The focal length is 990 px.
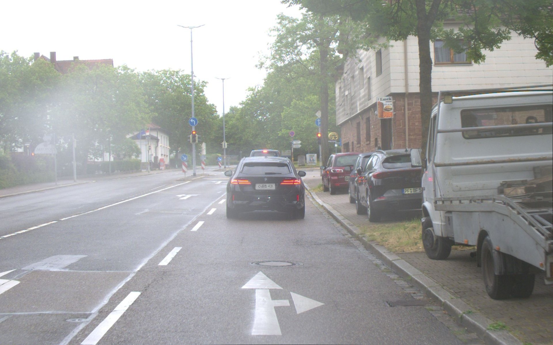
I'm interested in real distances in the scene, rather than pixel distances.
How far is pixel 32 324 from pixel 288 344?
7.80ft

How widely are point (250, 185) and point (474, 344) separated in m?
15.0

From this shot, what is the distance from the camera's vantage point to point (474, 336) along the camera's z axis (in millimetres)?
8425

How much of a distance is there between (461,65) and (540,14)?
75.9ft

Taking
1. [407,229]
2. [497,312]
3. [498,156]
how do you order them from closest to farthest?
[497,312] → [498,156] → [407,229]

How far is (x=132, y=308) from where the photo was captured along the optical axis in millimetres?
9734

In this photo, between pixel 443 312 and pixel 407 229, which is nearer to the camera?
pixel 443 312

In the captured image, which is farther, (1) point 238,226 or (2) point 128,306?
(1) point 238,226

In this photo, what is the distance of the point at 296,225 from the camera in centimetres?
2064

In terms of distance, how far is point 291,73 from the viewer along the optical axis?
4364 cm

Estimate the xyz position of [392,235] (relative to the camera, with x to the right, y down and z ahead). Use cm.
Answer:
(199, 113, 1678)

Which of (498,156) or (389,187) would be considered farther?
(389,187)

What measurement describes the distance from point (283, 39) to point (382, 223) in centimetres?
2180

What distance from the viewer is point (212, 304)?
10092 mm

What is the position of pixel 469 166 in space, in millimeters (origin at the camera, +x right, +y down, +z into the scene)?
(2426, -25, 12305)

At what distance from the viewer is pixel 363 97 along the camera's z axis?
172ft

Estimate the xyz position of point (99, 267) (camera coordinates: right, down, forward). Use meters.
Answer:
(-2.33, 1.30, 13.12)

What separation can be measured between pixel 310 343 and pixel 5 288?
14.7 ft

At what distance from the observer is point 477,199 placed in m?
10.2

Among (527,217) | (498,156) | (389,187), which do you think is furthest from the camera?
(389,187)

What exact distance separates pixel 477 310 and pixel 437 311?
19.6 inches

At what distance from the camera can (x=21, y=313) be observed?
939cm

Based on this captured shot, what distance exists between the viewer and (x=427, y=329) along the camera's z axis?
8697mm
